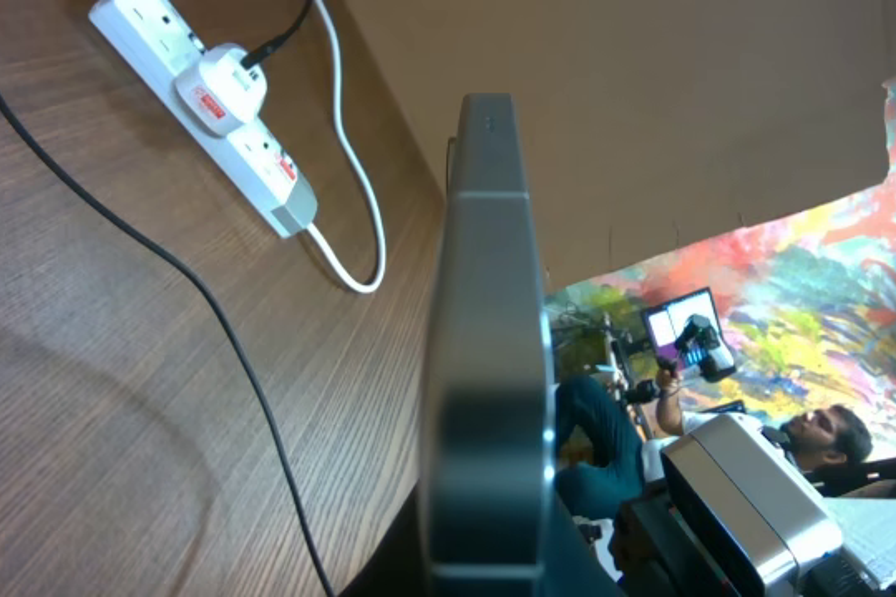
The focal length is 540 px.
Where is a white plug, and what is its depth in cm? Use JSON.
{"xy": [223, 88], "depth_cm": 36.9}
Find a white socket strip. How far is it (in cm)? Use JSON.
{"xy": [141, 25], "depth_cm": 35.6}
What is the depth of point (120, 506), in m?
0.281
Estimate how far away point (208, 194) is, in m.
0.405
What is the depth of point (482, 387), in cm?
5.3
